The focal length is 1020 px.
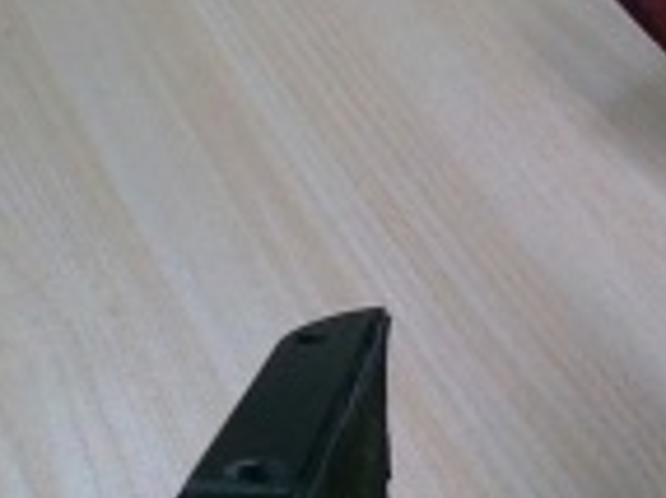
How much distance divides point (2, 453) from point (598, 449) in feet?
0.36

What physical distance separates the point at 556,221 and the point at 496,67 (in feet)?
0.12

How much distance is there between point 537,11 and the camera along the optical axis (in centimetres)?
20.0

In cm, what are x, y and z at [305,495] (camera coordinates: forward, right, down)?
(7.1, -0.2, 1.7)

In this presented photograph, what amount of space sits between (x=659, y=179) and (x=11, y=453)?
12.8 centimetres

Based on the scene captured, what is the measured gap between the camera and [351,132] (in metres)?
0.20

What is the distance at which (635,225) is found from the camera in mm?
172

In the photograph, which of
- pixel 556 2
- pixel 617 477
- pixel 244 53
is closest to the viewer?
pixel 617 477

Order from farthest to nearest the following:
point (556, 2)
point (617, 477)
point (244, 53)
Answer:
1. point (244, 53)
2. point (556, 2)
3. point (617, 477)

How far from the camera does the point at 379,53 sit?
208 mm

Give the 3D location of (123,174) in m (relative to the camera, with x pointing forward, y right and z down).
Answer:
(0.217, -0.041, -0.015)

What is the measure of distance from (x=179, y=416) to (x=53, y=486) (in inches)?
1.01

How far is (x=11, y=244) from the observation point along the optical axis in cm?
21.8

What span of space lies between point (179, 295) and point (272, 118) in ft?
0.13

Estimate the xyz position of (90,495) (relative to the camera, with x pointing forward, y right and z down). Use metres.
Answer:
(0.186, -0.042, 0.044)

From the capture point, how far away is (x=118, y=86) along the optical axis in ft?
0.75

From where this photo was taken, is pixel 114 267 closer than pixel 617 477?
No

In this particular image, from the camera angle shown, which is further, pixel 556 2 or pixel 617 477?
pixel 556 2

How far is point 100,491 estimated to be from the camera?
0.19m

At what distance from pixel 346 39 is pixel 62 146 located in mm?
64

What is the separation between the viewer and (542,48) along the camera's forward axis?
7.70 inches

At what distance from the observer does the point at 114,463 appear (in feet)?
0.61

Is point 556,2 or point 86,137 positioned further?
point 86,137
